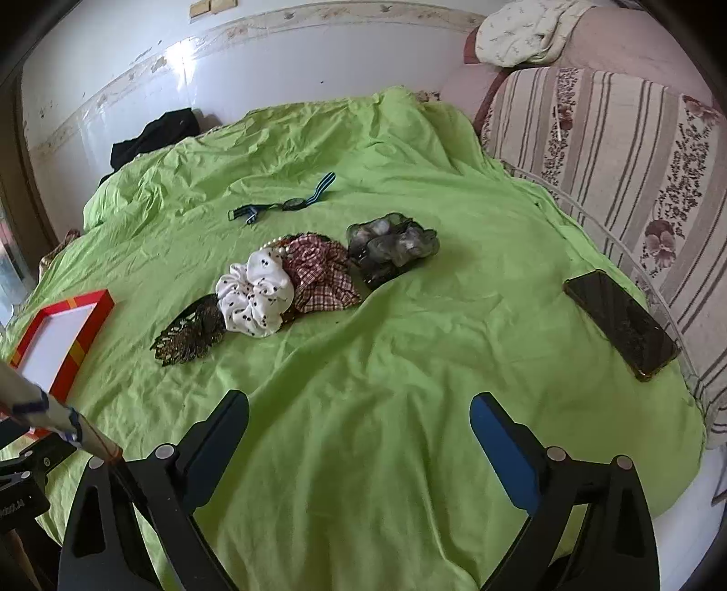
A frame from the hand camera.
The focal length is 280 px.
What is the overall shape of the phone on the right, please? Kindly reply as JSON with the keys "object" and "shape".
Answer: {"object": "phone", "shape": "rectangular with rounded corners"}
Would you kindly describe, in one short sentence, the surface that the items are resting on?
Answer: The items are resting on a surface covered with a wrinkled green cloth.
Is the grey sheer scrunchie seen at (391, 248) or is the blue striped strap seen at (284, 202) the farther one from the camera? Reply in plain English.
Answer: Comparing the grey sheer scrunchie seen at (391, 248) with the blue striped strap seen at (284, 202), the object at greater depth is the blue striped strap.
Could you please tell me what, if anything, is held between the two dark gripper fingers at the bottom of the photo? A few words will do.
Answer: Nothing; the gripper is open
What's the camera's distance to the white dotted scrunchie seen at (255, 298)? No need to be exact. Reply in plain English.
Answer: The white dotted scrunchie seen at (255, 298) is at a depth of 24 cm.
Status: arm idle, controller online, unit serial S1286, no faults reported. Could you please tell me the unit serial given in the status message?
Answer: S1286
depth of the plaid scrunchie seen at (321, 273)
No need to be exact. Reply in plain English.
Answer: The camera sees the plaid scrunchie seen at (321, 273) at a depth of 26 cm.
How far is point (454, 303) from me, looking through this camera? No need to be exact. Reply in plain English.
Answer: The distance between the lens and point (454, 303) is 26 cm.
